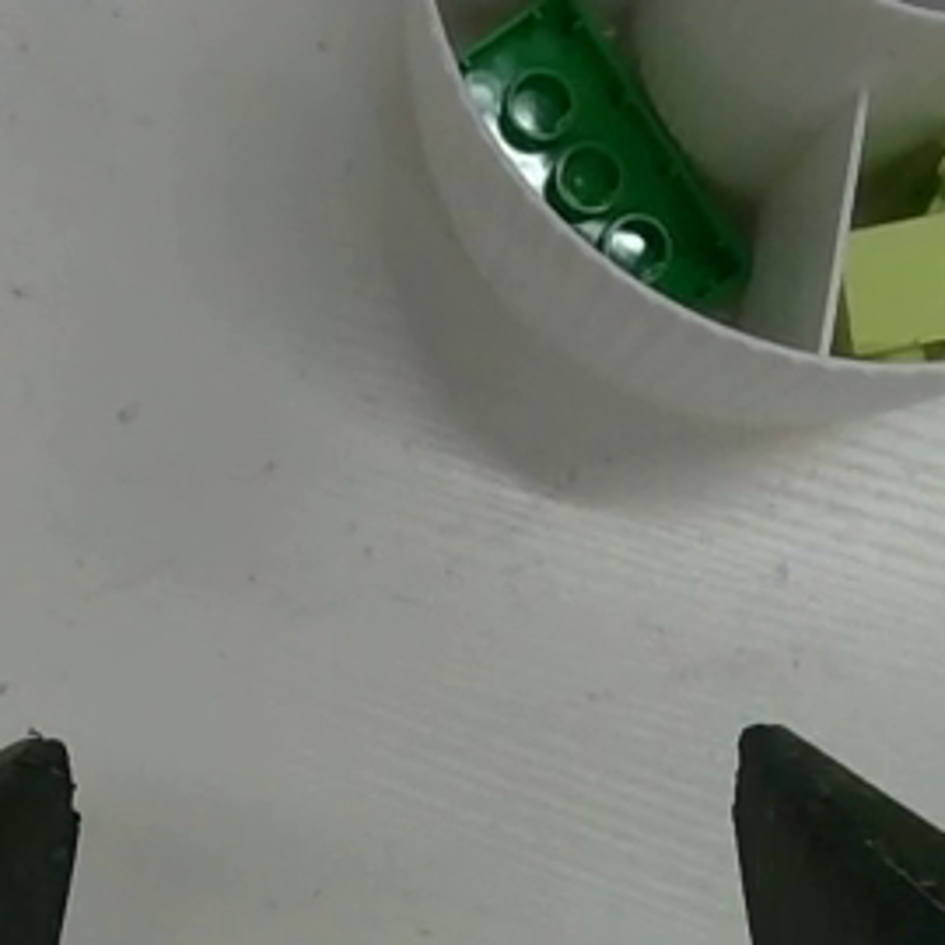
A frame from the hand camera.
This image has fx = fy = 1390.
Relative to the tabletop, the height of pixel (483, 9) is 0.043m.
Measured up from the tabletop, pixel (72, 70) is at 0.000m.
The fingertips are 0.148m off the tabletop.
